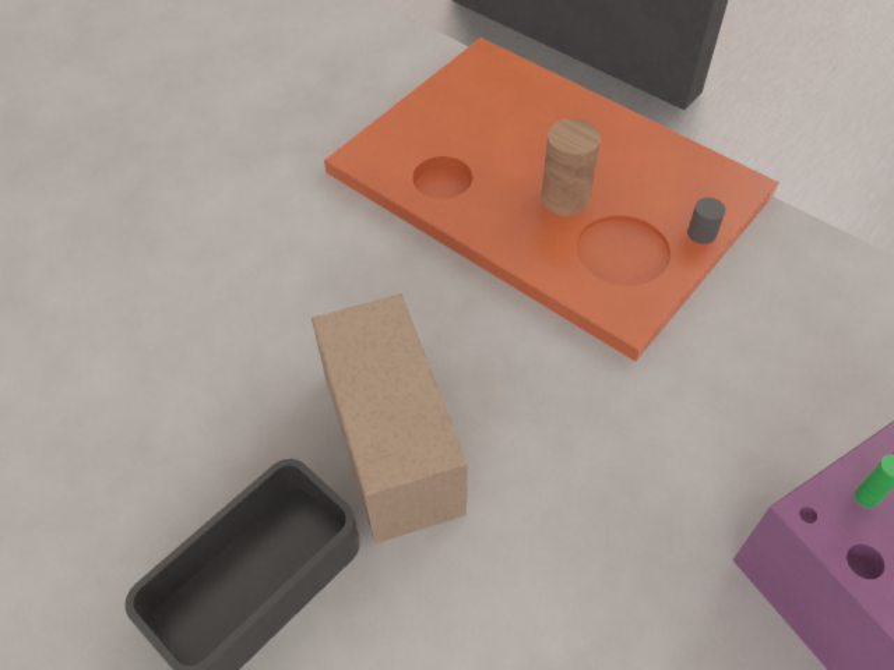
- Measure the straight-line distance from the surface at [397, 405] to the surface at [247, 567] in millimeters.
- 88 mm.
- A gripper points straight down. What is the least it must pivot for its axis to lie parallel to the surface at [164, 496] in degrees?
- 90 deg.
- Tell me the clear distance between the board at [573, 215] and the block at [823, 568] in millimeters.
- 93 mm.
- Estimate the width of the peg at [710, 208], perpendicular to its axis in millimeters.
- 14 mm.
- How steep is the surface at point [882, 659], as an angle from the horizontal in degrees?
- 90 deg.
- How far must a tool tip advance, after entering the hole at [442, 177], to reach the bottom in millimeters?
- 8 mm.
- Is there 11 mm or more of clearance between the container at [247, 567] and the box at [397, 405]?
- No.
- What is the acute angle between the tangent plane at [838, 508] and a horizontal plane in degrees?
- 0 deg.
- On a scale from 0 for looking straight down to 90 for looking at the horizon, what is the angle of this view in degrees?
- 35 deg.
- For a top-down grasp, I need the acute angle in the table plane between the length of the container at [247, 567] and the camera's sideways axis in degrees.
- 47 deg.
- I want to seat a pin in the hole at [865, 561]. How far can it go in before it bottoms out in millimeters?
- 9 mm.
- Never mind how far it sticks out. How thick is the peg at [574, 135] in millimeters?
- 25 mm.
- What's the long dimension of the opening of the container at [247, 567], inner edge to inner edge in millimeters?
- 77 mm.
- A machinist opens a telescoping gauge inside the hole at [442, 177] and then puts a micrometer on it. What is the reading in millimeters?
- 32 mm.
